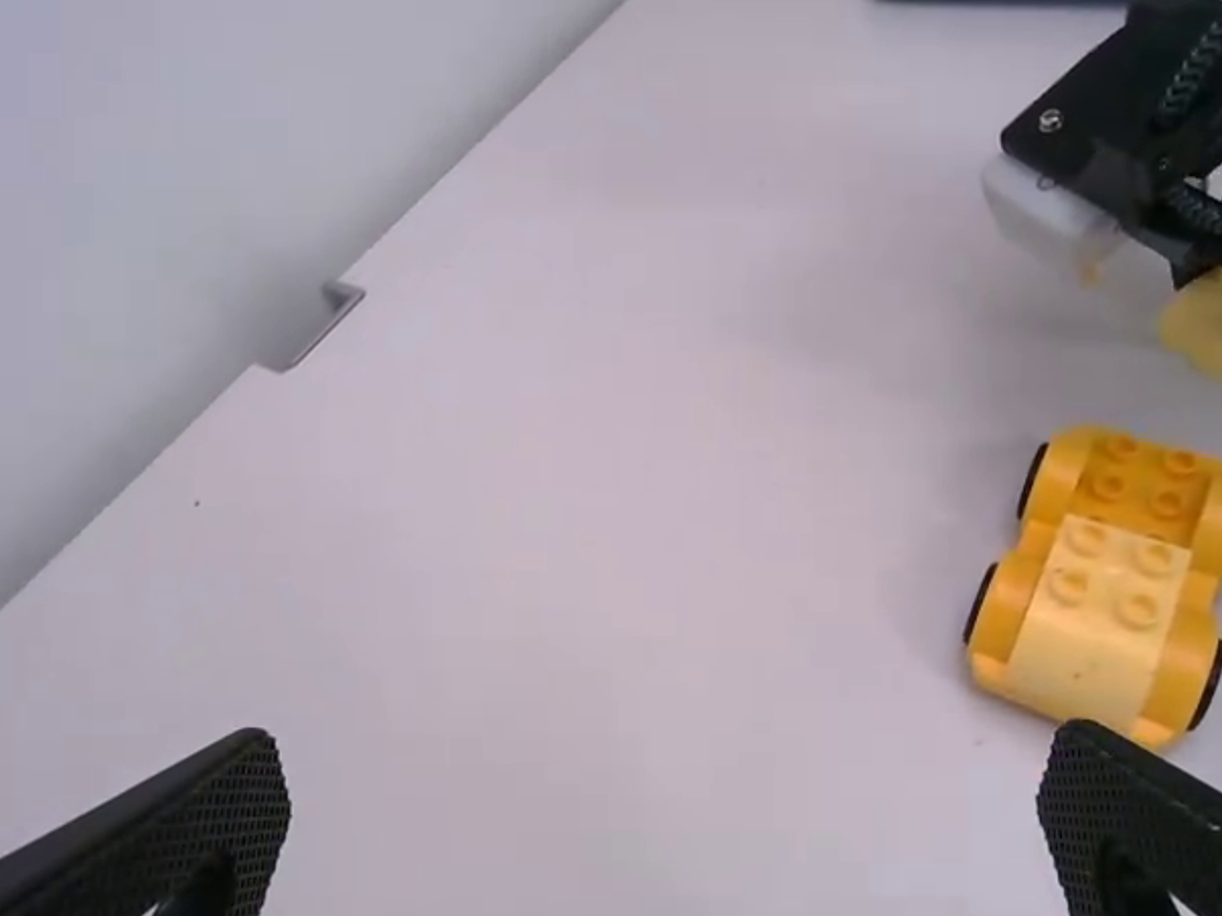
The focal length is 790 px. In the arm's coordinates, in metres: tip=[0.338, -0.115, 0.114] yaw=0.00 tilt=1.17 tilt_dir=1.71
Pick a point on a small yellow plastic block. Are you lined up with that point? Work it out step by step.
Small yellow plastic block: pixel (1214, 323)
Going straight down, the gripper lands: below the picture
Offset right in the picture ~ 0.158 m
Offset up in the picture ~ 0.182 m
Picture right, in the arm's axes = (cos(yaw), sin(yaw)) = (cos(0.00), sin(0.00)) = (1.000, 0.000)
Picture up, in the arm's axes = (-sin(yaw), cos(yaw)) = (0.000, 1.000)
Move = offset right * picture right + offset up * picture up = 0.158 * (1.000, 0.000) + 0.182 * (0.000, 1.000) = (0.158, 0.182) m
New position = tip + move = (0.338, -0.115) + (0.158, 0.182) = (0.496, 0.067) m
Distance to move = sqrt(0.158**2 + 0.182**2) = 0.241 m
Lined up (within 0.02 m)? 0.241 >= 0.02, so no
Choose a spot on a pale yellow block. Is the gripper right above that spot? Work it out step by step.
Pale yellow block: pixel (1097, 625)
Going straight down, the gripper lands: below the picture
Offset right in the picture ~ 0.080 m
Offset up in the picture ~ 0.066 m
Picture right, in the arm's axes = (cos(yaw), sin(yaw)) = (cos(0.00), sin(0.00)) = (1.000, 0.000)
Picture up, in the arm's axes = (-sin(yaw), cos(yaw)) = (0.000, 1.000)
Move = offset right * picture right + offset up * picture up = 0.080 * (1.000, 0.000) + 0.066 * (0.000, 1.000) = (0.080, 0.066) m
New position = tip + move = (0.338, -0.115) + (0.080, 0.066) = (0.418, -0.049) m
Distance to move = sqrt(0.080**2 + 0.066**2) = 0.104 m
Lined up (within 0.02 m)? 0.104 >= 0.02, so no
